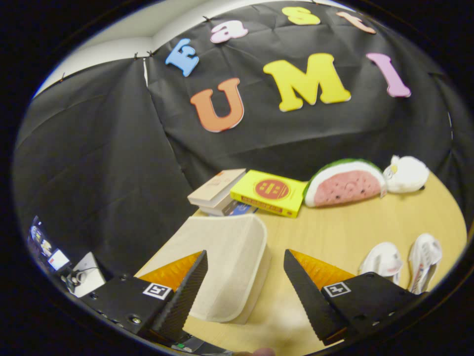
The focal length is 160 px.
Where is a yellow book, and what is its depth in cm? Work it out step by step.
Position in the image: (265, 191)
Edge pixels: (235, 184), (302, 200)
Span in the image = √((302 - 235)² + (200 - 184)²) = 69 px
True span ≈ 26.0 cm
Distance from the camera = focal length · true span / span in the image = 160 · 26.0 / 69 = 60.3 cm
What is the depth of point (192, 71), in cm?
70.1
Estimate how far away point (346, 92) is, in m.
0.513
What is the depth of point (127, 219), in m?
0.740
